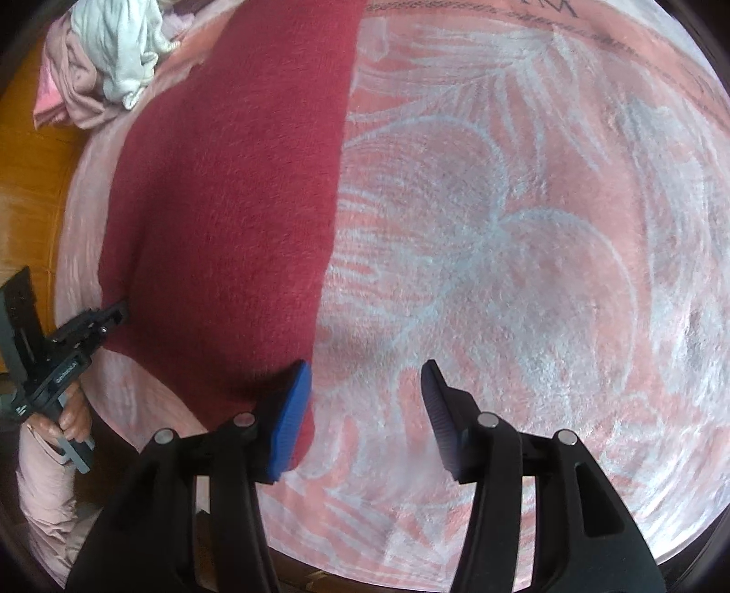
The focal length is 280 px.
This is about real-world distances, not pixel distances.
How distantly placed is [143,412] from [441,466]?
0.30 meters

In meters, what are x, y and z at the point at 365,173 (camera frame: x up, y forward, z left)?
(0.074, 0.152, 0.001)

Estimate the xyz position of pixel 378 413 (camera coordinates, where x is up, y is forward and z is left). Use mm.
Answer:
(-65, 153, -7)

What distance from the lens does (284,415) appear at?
0.278 feet

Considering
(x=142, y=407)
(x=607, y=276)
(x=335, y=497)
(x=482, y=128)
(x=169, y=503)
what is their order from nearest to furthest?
1. (x=169, y=503)
2. (x=607, y=276)
3. (x=482, y=128)
4. (x=335, y=497)
5. (x=142, y=407)

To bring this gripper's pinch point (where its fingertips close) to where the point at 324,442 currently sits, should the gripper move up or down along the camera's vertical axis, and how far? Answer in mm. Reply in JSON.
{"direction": "down", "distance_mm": 55}

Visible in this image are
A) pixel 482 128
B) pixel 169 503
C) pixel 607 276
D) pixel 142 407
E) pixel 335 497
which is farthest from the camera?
pixel 142 407

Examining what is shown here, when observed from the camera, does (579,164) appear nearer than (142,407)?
Yes

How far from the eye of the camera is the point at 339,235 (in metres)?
0.16

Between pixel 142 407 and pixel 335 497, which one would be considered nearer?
pixel 335 497

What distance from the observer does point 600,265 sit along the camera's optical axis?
0.11 m

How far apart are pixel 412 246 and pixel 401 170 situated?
46mm

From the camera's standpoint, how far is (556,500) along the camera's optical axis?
46 mm

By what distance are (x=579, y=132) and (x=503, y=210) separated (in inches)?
3.21

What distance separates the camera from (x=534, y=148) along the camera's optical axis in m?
0.12

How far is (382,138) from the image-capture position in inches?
5.90

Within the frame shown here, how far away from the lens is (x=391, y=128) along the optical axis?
14.8 centimetres

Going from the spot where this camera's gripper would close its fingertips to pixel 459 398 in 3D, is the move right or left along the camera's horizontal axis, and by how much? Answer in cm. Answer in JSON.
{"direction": "right", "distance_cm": 3.1}

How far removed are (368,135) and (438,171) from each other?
0.05 metres

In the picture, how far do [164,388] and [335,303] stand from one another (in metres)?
0.20

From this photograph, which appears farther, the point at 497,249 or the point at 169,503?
the point at 497,249

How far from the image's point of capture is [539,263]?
12.4cm

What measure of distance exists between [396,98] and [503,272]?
12.6cm

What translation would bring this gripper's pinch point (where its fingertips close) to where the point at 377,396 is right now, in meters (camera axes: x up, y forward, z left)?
(-0.018, 0.024, -0.005)

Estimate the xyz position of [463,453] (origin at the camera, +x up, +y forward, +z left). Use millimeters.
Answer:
(-45, 70, -28)

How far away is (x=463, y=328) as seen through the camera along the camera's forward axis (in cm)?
13.8

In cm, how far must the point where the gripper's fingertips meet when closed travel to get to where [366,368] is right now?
2.5
